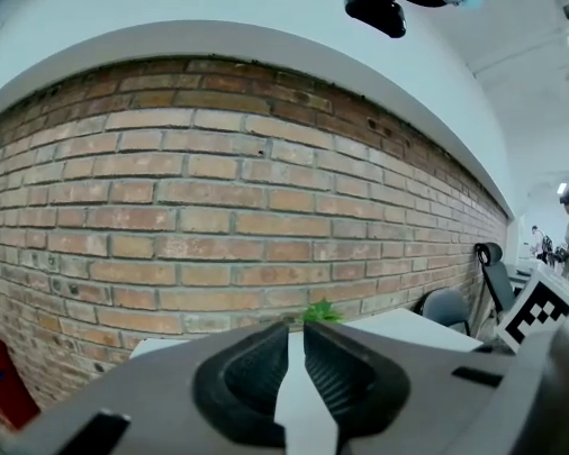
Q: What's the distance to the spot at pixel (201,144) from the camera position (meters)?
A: 0.34
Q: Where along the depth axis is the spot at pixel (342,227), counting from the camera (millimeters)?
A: 427
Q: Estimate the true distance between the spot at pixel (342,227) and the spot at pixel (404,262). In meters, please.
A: 0.30
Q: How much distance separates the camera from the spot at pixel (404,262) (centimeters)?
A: 50
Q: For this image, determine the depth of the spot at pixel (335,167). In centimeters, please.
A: 42
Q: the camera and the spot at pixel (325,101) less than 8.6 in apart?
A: nope
